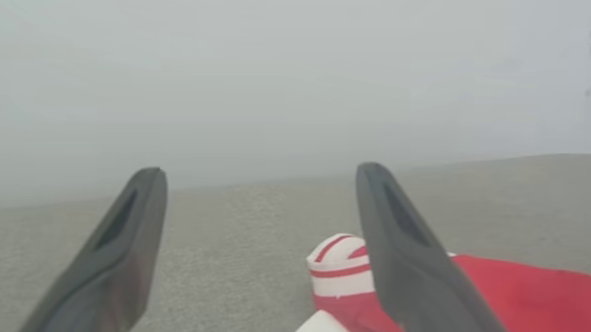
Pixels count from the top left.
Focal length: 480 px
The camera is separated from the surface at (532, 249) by 0.388 m.
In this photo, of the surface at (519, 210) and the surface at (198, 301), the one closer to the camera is the surface at (198, 301).
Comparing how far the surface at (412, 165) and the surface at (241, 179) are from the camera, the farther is the surface at (412, 165).
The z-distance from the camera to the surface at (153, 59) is 0.507 m.
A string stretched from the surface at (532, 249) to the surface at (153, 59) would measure 0.403 m.
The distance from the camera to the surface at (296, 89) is 0.586 m.
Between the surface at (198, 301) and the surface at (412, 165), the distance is 0.480 m.
